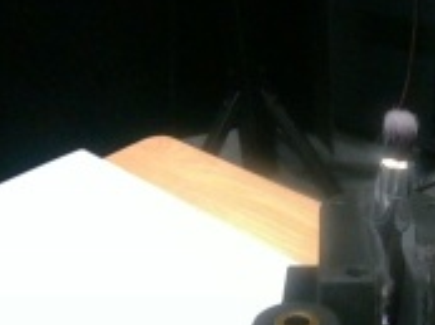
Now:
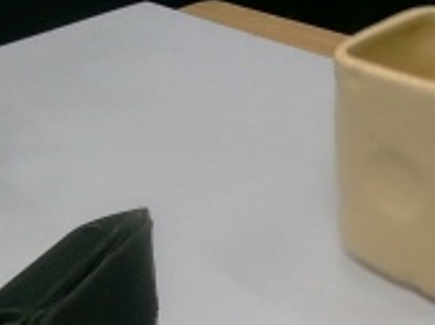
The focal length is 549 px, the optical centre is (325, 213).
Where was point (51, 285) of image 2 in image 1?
on the gripper
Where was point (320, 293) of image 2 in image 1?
out of view
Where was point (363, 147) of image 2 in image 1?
out of view
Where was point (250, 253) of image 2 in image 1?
out of view
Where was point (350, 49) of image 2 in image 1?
out of view
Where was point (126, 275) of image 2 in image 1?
on the gripper
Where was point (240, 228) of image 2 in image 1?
out of view
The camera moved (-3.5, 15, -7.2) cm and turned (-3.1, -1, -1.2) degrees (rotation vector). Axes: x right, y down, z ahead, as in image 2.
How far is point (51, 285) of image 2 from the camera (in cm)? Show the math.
Same point in image 1: it moves with the camera, so can't triangulate
Depth ≈ 6.8 cm
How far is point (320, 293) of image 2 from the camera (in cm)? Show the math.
Same point in image 1: out of view, so can't triangulate
Depth ≈ 27.1 cm
